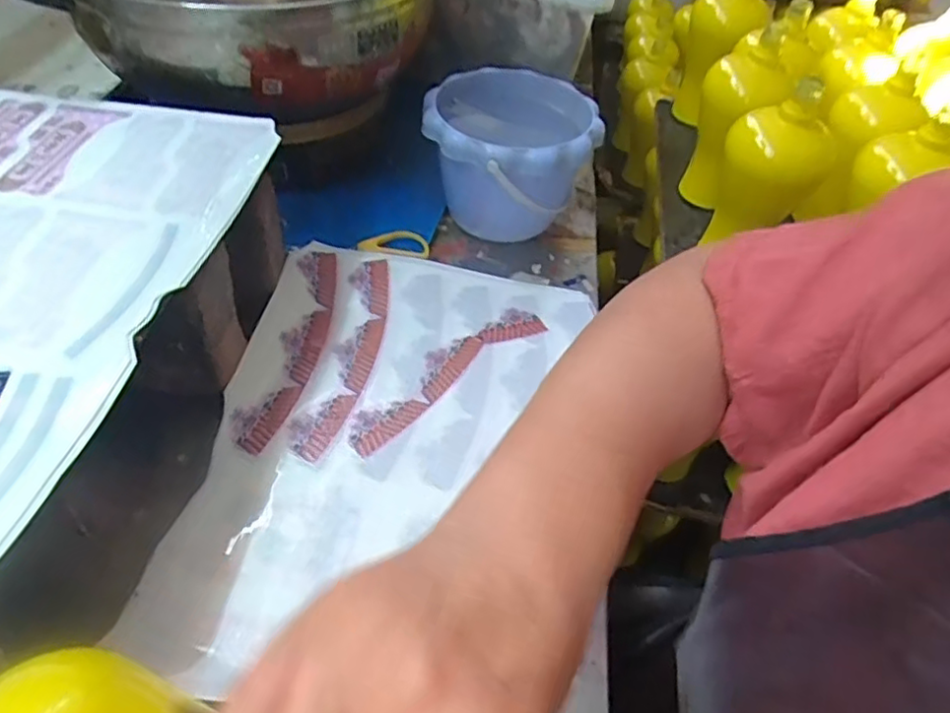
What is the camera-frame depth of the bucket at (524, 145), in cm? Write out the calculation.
Edges: (421, 133), (604, 133)
Actual span across the line of sight ≈ 18.0 cm
Span in pixels = 604 - 421 = 183 px
Focal length ≈ 650 px
Depth = focal length * actual span / span in pixels = 650 * 18.0 / 183 = 63.9 cm
